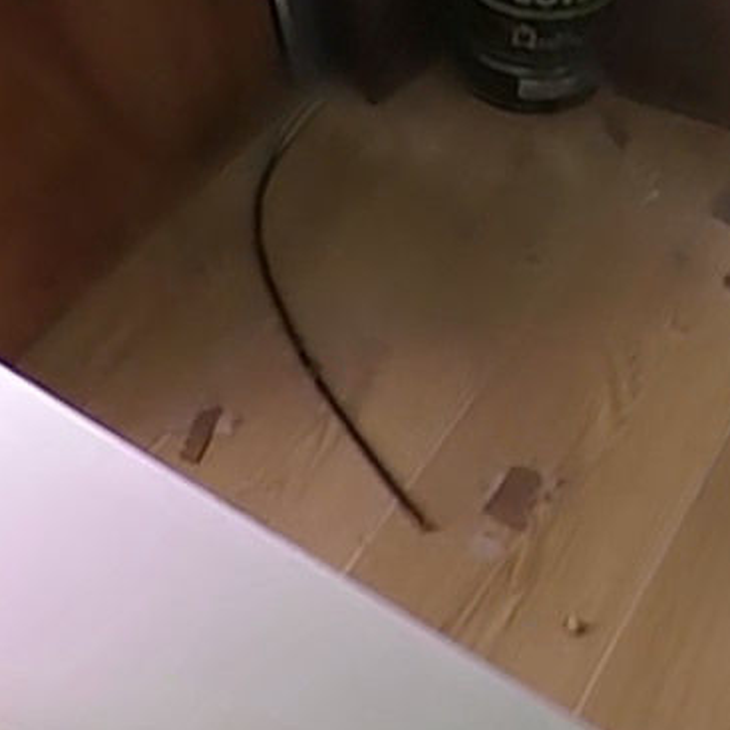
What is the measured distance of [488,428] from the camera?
39.76 inches

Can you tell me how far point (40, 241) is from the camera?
1021 mm

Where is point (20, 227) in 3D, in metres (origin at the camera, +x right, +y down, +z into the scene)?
(-0.301, -0.120, 0.999)

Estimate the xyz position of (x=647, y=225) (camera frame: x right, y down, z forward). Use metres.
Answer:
(0.280, -0.139, 1.149)

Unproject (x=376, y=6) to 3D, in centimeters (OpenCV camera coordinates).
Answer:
(1.4, -40.8, 129.8)

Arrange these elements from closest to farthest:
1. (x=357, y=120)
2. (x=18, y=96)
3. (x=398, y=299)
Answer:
1. (x=18, y=96)
2. (x=398, y=299)
3. (x=357, y=120)

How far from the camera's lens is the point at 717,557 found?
0.906 meters

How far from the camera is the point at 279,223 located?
1.234 m

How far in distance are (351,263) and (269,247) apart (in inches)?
3.62

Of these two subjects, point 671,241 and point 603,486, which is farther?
point 671,241

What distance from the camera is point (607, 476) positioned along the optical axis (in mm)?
973

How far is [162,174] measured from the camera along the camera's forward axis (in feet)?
3.748

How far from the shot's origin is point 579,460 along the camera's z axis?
971 millimetres

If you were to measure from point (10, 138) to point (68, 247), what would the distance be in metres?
0.126

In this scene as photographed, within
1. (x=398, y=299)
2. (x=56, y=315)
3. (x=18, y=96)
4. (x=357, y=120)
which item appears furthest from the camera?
(x=357, y=120)

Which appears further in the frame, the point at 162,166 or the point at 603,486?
the point at 162,166

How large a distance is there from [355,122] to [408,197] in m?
0.128

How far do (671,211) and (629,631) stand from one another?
1.509 feet

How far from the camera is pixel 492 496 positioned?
95.2 cm

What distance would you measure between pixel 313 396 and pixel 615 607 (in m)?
0.320

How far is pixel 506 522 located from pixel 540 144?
0.508m

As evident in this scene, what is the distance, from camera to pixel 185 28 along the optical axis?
1173 millimetres

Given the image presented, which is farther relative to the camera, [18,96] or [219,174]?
[219,174]
